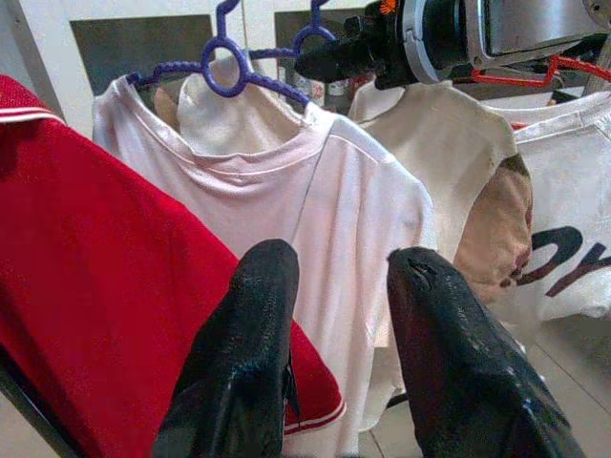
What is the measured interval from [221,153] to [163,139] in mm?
57

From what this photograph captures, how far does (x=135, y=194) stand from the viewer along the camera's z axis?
0.712 feet

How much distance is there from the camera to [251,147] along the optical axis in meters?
0.33

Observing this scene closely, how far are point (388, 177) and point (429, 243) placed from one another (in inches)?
2.38

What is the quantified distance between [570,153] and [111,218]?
1.466ft

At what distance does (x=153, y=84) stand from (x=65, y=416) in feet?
1.22

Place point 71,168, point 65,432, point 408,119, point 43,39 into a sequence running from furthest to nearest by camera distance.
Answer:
point 43,39 > point 65,432 > point 408,119 > point 71,168

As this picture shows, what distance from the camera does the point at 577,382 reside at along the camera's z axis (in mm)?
1047

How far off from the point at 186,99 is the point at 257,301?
320 mm

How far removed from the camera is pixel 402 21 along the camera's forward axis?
0.783 feet

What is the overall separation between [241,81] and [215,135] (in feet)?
0.21

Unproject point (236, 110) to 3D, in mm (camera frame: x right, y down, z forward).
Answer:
(-62, -101, 330)

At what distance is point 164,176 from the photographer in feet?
1.21

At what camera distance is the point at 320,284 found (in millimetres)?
347

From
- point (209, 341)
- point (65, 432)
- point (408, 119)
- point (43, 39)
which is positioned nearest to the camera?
point (209, 341)

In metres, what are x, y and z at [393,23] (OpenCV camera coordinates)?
(0.053, -0.129, 0.242)

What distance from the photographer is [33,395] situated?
0.39 metres

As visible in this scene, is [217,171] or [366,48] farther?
[217,171]

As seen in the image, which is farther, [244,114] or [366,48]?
[244,114]

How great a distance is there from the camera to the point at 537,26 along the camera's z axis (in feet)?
0.67

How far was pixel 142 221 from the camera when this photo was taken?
0.23 m

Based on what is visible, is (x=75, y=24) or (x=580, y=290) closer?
(x=580, y=290)

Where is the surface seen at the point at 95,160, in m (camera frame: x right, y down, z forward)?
(-0.120, -0.038, 0.217)
